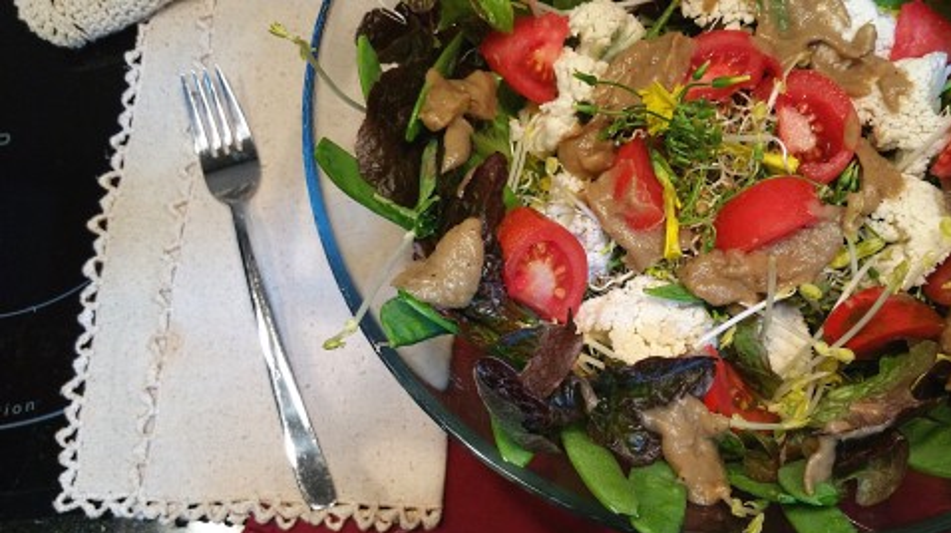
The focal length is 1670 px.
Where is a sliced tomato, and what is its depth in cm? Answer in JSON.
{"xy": [882, 323], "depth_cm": 61.4}
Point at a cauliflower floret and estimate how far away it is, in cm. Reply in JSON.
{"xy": [641, 323], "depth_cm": 61.4}
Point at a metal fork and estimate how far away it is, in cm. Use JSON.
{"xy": [233, 191], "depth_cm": 72.1}
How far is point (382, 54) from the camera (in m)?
0.630
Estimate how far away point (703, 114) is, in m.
0.606
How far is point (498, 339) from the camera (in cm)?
61.2
